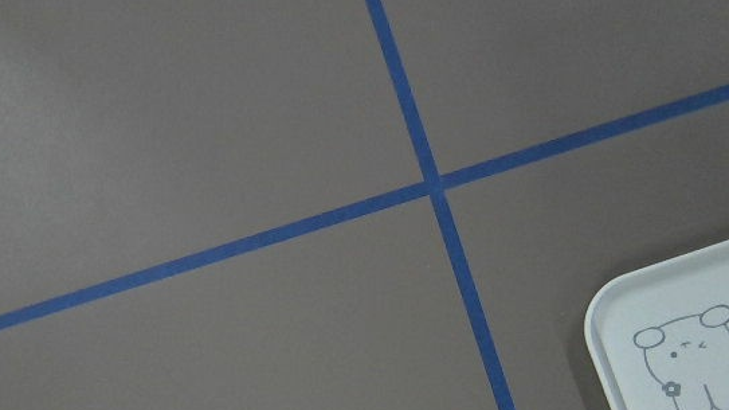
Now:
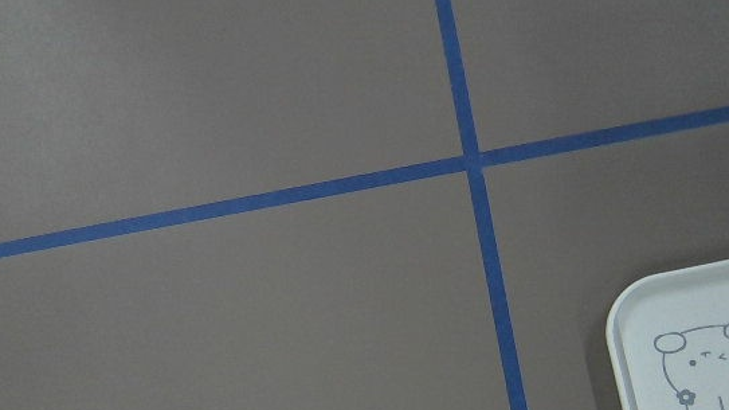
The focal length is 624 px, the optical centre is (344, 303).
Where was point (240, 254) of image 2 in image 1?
[221, 302]
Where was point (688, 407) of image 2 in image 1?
[674, 399]
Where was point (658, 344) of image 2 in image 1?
[638, 341]
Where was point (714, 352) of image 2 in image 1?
[694, 342]
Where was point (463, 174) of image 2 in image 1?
[427, 198]
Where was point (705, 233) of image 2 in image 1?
[669, 225]
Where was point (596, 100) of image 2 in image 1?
[547, 109]
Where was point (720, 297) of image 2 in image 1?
[692, 287]
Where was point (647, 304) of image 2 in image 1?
[622, 302]
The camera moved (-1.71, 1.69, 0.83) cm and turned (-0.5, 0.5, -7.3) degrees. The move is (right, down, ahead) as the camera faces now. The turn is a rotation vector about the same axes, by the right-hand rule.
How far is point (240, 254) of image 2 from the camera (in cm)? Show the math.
Match in image 1: (221, 302)
Lens distortion: small
With the camera's turn undone = (221, 302) rotated by (0.5, -0.5, 7.3) degrees = (217, 281)
Shift in y = 281 - 254 = 27 px
Pixels from centre = 281 - 303 = -22 px
Depth = (focal length × move down - pixels from centre × move ahead) / shift = (624 × 1.69 - (-22) × 0.83) / 27 = (1054.56 - (-18.26)) / 27 = 1072.82 / 27 = 39.7 cm
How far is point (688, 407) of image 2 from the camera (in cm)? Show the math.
Match in image 1: (674, 399)
Lens distortion: small
With the camera's turn undone = (674, 399) rotated by (0.5, -0.5, 7.3) degrees = (652, 434)
Shift in x = 652 - 688 = -36 px
Pixels from centre = 652 - 344 = 308 px
Depth = (focal length × move right - pixels from centre × move ahead) / shift = (624 × (-1.71) - 308 × 0.83) / (-36) = (-1067.04 - 255.64) / (-36) = -1322.68 / (-36) = 36.7 cm
